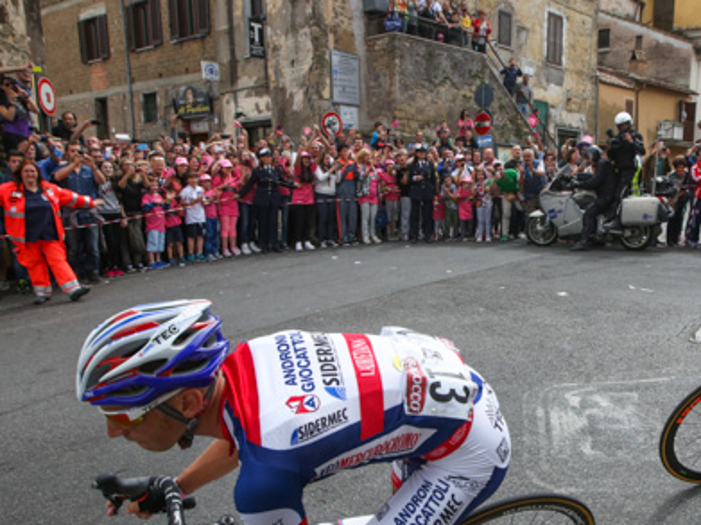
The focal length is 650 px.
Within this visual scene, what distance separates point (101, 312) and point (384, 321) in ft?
11.8

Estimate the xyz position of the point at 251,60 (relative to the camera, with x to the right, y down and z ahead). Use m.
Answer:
(-2.98, -6.43, 22.13)

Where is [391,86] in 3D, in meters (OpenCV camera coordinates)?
(1.36, -5.31, 20.27)

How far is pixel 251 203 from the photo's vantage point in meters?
13.5

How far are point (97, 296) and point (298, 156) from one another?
5.66 metres

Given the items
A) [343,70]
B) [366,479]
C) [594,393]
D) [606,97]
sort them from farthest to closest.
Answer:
[606,97], [343,70], [594,393], [366,479]

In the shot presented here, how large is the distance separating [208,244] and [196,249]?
285mm

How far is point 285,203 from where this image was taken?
13.9 meters

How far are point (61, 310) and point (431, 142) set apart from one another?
14176mm

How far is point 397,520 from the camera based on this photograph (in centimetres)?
206

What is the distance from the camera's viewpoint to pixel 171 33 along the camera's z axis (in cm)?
2579

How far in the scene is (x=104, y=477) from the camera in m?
2.14

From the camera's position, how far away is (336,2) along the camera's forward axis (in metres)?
20.3

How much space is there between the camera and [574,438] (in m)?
3.94

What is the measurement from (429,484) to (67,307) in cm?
790

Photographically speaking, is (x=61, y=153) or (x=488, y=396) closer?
(x=488, y=396)

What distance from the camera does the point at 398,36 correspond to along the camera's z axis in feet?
66.4

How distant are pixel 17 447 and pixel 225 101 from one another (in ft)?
65.1

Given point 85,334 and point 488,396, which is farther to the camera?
point 85,334

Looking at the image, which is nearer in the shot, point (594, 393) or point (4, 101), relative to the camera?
point (594, 393)

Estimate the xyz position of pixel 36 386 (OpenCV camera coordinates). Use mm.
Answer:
(-2570, 1056, 5876)

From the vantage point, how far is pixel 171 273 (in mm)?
11206

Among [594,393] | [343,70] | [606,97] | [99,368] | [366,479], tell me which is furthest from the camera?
[606,97]
